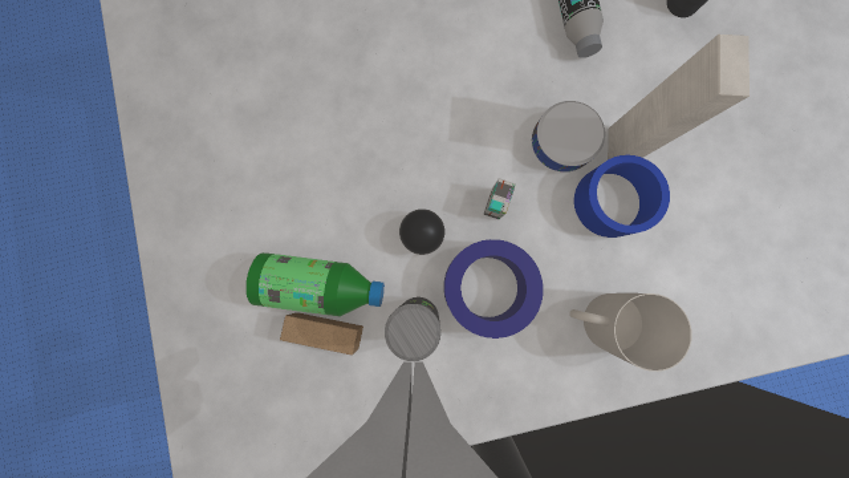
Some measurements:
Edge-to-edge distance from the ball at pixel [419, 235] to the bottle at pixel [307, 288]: 1.9 inches
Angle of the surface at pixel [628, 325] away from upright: 90 deg
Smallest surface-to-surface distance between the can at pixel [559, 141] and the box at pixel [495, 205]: 2.4 inches
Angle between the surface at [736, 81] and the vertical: 90 deg
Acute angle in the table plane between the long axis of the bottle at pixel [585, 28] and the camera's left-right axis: 80 deg
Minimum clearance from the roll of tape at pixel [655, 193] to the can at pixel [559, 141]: 0.4 inches
